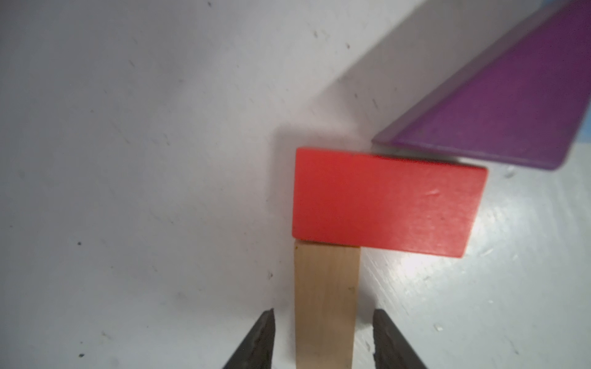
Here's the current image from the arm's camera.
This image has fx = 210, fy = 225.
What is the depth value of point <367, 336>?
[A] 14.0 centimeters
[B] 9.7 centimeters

B

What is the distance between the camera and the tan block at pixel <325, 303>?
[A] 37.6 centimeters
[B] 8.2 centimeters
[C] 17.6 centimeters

B

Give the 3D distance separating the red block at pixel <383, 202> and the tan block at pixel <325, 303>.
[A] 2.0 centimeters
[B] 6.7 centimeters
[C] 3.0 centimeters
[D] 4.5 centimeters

D

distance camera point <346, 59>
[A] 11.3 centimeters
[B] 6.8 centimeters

B

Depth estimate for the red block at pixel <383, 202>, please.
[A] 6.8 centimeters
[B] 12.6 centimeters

A

